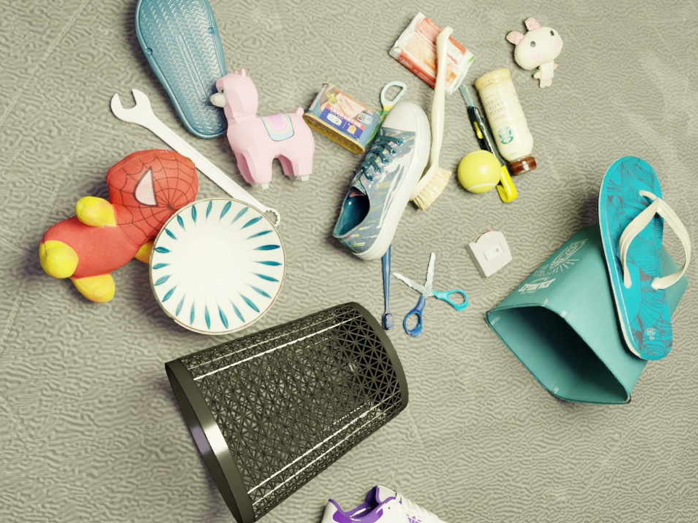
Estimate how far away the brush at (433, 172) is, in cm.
98.2
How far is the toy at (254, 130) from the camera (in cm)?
89.9
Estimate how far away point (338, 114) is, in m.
0.927
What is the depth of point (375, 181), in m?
0.896
